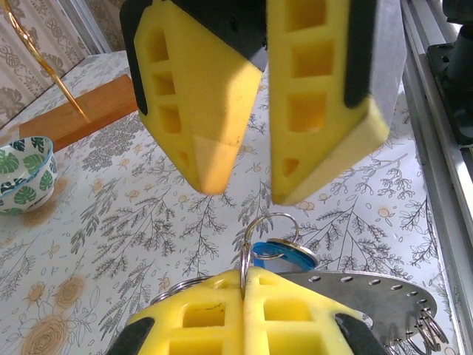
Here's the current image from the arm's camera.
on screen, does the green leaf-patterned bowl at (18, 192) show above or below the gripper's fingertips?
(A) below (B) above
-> B
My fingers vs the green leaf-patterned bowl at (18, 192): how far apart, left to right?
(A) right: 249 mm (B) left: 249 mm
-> B
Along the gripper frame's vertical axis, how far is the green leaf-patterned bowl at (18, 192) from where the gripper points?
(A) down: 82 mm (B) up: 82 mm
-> A
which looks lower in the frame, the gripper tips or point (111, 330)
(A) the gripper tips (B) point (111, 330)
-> B
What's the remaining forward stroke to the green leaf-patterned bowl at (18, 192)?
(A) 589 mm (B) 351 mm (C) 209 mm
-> C
